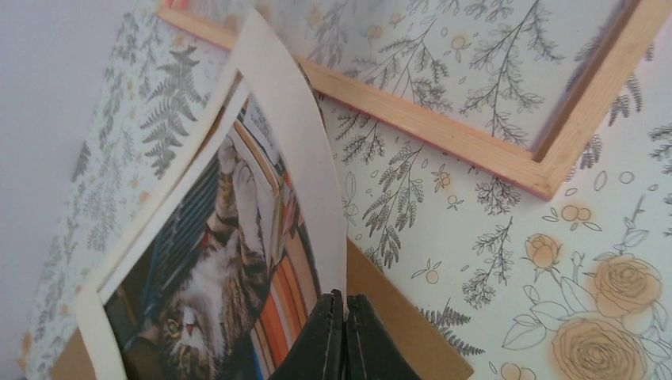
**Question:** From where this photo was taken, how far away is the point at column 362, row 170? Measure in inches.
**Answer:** 10.1 in, roughly.

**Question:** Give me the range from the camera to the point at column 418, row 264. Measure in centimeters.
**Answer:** The camera is 22.8 cm from the point at column 418, row 264.

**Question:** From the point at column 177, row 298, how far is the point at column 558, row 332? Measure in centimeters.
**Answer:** About 30.9 cm.

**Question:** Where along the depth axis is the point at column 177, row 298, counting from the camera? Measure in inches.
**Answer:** Roughly 12.9 in from the viewpoint.

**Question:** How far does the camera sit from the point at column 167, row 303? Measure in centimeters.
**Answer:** Depth: 33.2 cm.

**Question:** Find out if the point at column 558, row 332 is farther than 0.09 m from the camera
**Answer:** Yes.

